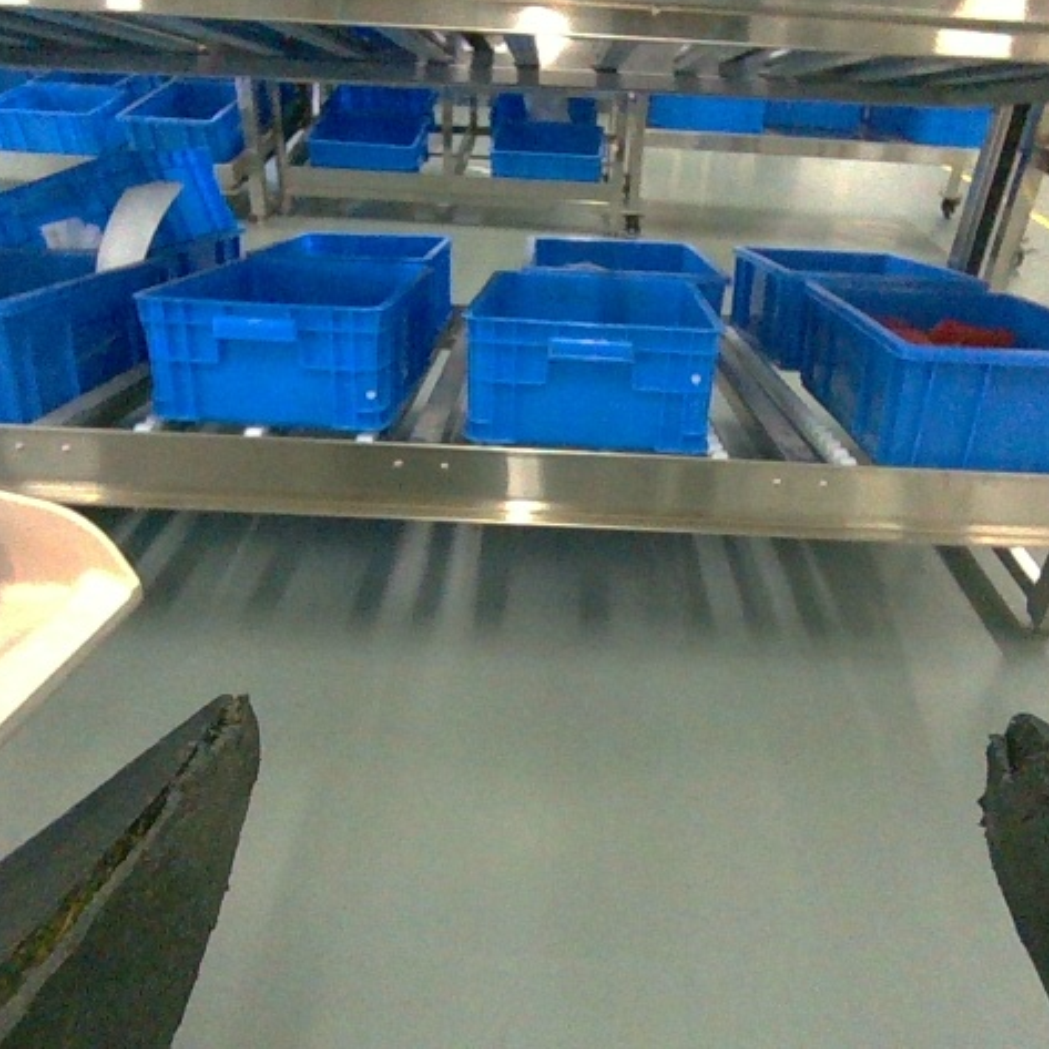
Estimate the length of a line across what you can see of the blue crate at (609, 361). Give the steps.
Real size ≈ 29.6 cm
Edges: (468, 353), (712, 367)
Apparent size = √((712 - 468)² + (367 - 353)²) = 244 px
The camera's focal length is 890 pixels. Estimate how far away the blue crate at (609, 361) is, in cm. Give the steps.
Distance from the camera = focal length · real size / apparent size = 890 · 29.6 / 244 = 108.0 cm
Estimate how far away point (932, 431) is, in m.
1.091
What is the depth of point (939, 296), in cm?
144.7
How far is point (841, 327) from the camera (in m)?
1.280
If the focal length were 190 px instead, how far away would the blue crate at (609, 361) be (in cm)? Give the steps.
Distance from the camera = focal length · real size / apparent size = 190 · 29.6 / 244 = 23.0 cm
